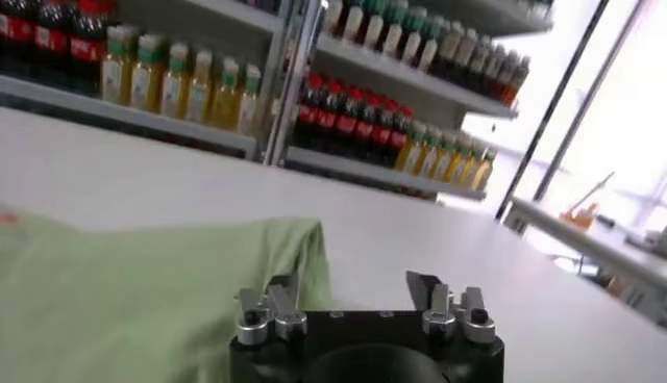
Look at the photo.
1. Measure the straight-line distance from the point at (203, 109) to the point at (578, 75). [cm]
approx 244.4 cm
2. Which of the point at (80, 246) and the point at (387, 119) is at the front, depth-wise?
The point at (80, 246) is the nearer one.
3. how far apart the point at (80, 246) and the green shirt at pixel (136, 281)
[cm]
I'd say 6.2 cm.
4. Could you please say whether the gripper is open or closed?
It is open.
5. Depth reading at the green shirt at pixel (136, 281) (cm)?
Depth: 25.9 cm.
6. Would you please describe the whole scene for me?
A black gripper with metal fittings reaches over a pale tabletop, with a piece of light green fabric lying to its left. Behind the table, grey shelves hold rows of bottles filled with dark and yellowish liquids. The right side of the background is bright and blurry, with another table or counter partly in view.
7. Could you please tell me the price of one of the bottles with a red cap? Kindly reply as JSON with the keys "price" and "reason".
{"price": null, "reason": "No readable price is visible in the photo, so I can't tell what the bottle costs."}
